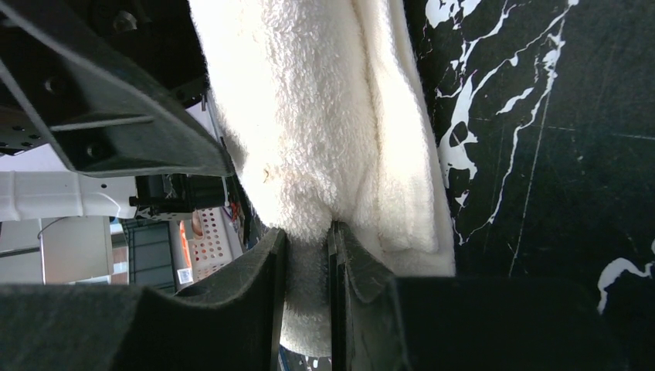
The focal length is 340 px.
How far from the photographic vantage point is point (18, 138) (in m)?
0.244

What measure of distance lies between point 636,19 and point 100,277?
1.280 m

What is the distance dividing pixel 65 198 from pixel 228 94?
410 mm

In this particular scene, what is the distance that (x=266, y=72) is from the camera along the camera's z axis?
119mm

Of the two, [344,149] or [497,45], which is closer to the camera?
[497,45]

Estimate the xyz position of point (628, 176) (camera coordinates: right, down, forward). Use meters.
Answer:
(0.067, -0.003, 0.074)

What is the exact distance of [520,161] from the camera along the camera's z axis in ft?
0.318

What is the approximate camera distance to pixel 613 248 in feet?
0.257

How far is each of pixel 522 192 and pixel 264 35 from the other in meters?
0.097

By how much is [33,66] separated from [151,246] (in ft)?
9.356

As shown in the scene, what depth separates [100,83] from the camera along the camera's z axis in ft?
0.429

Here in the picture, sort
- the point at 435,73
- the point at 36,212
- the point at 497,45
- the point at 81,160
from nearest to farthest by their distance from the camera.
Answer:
the point at 497,45, the point at 435,73, the point at 81,160, the point at 36,212

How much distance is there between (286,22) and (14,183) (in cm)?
44.5

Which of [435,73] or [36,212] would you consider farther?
[36,212]

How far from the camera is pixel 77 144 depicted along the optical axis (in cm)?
14.5

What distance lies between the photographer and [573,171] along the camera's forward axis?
0.084 m

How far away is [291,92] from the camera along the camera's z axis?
4.74 inches

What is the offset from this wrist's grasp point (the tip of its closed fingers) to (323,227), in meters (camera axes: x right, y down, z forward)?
(0.006, -0.002, -0.018)

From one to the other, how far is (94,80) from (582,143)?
16.6 cm

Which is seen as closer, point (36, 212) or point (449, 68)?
point (449, 68)

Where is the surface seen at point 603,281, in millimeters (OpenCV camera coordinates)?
(68, 23, 81)

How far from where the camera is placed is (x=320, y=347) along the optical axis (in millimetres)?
143

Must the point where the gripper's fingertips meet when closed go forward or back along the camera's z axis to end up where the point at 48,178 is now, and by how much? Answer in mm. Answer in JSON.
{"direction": "forward", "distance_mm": 258}

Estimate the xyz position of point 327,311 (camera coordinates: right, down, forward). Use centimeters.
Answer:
(0.0, 5.1, 13.9)

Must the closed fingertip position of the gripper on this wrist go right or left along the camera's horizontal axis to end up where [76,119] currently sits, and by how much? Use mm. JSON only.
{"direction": "left", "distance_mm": 99}

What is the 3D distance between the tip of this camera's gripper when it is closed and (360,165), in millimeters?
37

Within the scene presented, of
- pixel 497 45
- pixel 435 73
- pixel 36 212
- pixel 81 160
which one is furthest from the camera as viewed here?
pixel 36 212
